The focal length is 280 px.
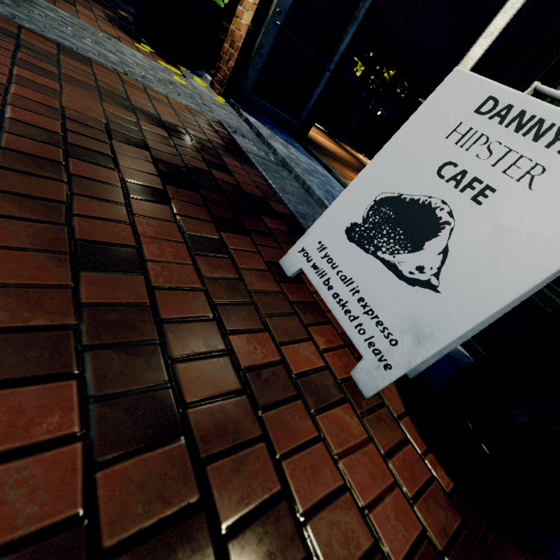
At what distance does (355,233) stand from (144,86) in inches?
99.2

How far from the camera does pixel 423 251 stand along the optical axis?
0.99 meters

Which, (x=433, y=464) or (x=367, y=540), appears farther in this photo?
(x=433, y=464)

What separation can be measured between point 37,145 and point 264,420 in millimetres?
1343

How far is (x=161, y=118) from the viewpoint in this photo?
6.92ft

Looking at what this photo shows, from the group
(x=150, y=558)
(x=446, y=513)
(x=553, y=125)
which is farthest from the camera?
(x=446, y=513)

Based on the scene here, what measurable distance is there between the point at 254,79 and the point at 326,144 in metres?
3.56

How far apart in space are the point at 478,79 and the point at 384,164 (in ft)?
1.26

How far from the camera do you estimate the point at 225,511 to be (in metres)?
0.59

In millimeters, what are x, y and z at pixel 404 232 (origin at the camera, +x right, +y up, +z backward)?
(460, 176, -1033)

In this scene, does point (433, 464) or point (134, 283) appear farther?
point (433, 464)

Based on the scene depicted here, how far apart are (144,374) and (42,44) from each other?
2.53 meters

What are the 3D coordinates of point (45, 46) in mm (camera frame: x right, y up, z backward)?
(-1586, 1575, -1891)

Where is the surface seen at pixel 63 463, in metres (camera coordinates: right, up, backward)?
(-0.40, -0.33, -0.51)

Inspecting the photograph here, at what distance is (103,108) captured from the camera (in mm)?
1693

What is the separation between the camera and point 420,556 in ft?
2.46

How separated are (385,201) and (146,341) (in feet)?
3.20

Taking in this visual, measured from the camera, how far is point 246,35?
3.47 m

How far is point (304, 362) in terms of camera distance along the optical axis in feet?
3.37

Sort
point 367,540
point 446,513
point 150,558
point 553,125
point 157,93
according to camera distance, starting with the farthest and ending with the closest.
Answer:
point 157,93 > point 446,513 > point 553,125 > point 367,540 > point 150,558

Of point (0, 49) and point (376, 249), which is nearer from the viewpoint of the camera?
point (376, 249)

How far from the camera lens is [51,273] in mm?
758

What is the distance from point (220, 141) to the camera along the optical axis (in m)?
2.48
